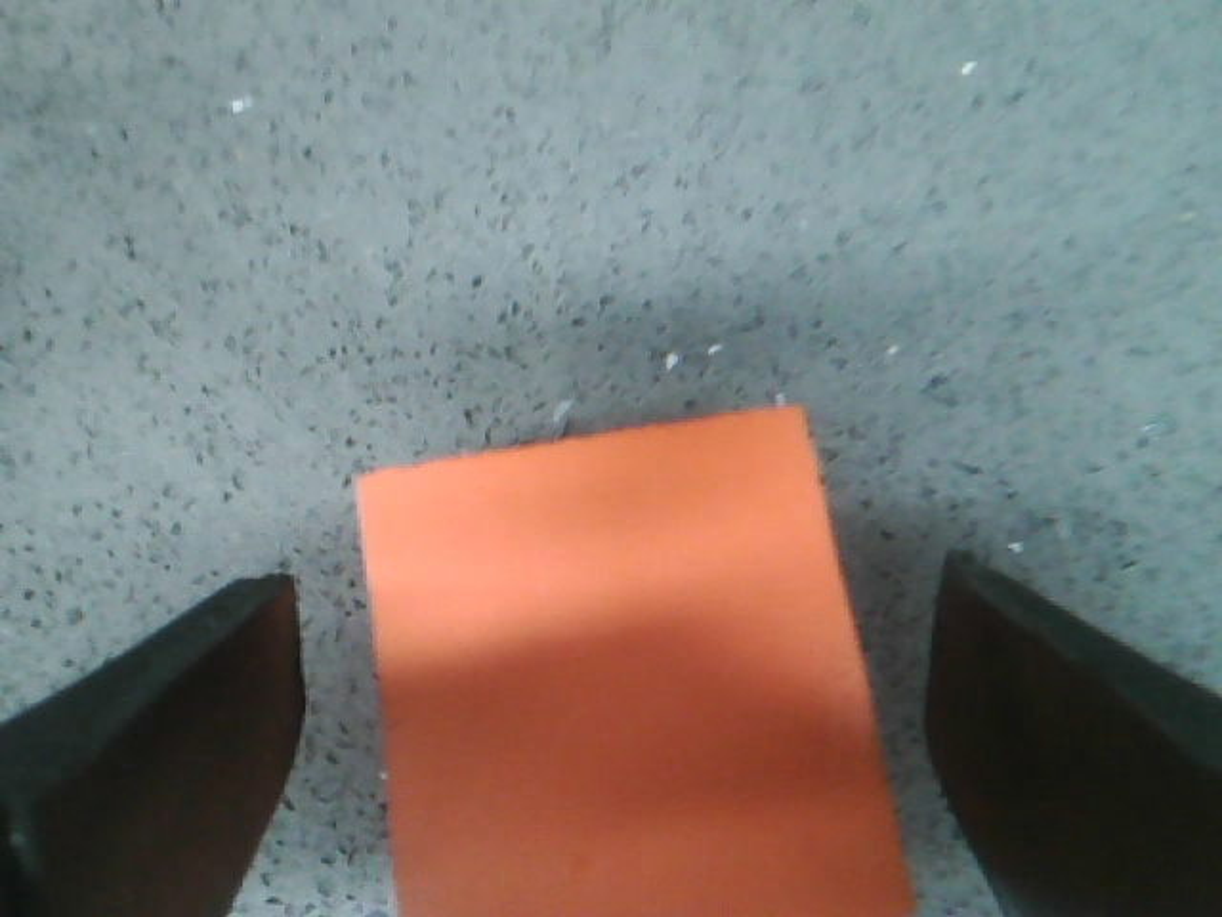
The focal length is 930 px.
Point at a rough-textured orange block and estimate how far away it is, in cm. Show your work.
Position in the image: (625, 688)
Edge pixels: (385, 731), (861, 658)
Span in the image = √((861 − 385)² + (731 − 658)²) = 482 px
Real span ≈ 5.7 cm
Depth = focal length × real span ÷ span in the image = 930 × 5.7 ÷ 482 = 11.0 cm
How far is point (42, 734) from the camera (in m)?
0.069
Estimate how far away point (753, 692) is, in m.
0.112
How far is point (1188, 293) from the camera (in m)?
0.199
